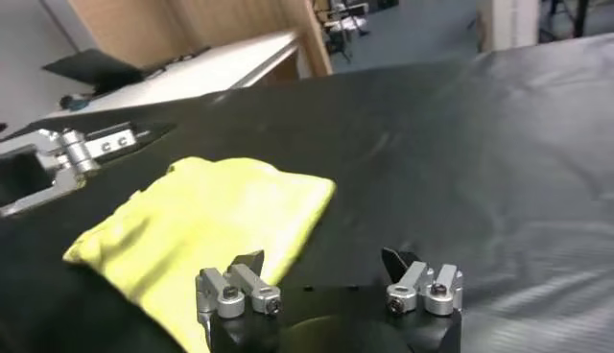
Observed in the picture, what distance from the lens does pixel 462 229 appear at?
10.36 inches

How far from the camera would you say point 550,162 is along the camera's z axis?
290 mm

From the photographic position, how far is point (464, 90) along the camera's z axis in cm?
44.0

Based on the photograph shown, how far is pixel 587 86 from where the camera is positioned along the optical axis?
359 millimetres

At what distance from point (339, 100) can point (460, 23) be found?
134.09 inches

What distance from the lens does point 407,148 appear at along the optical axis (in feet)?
1.245

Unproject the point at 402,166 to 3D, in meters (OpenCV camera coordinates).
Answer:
(0.106, -0.018, 0.356)

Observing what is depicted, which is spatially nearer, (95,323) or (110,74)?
(95,323)

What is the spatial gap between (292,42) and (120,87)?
2.940 ft

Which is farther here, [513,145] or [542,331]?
[513,145]

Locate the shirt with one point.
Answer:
(211, 221)

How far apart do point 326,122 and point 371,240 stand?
0.262 metres

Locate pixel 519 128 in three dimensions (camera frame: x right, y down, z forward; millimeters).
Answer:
(231, -59, 342)

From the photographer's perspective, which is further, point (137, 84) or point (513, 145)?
point (137, 84)

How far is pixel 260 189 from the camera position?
0.326 m

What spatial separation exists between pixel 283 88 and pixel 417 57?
261.7 centimetres

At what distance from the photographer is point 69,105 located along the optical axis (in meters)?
1.424

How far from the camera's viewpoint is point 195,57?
1600 mm
